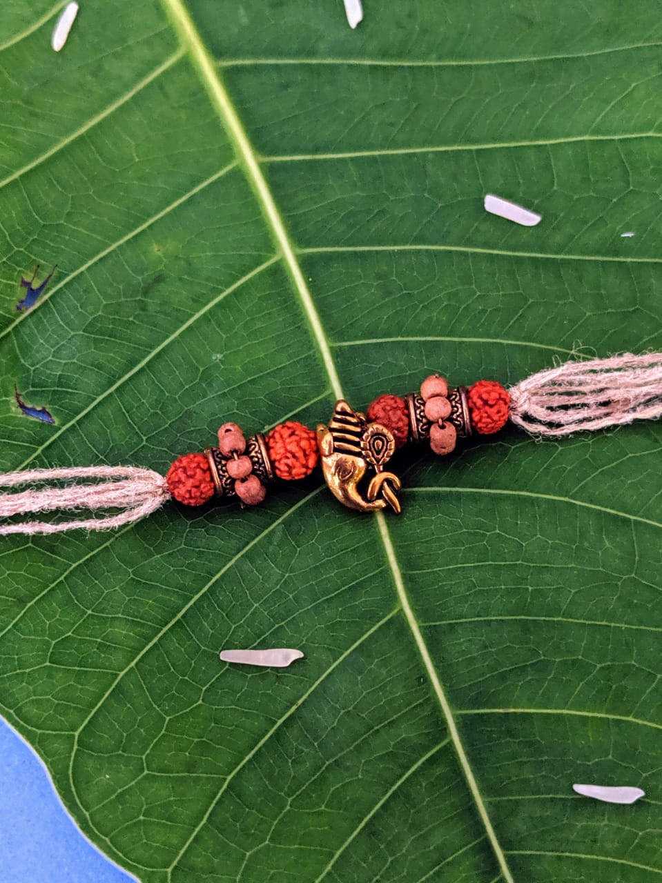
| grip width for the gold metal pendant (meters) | 0.01 |
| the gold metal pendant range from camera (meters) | 0.15 |
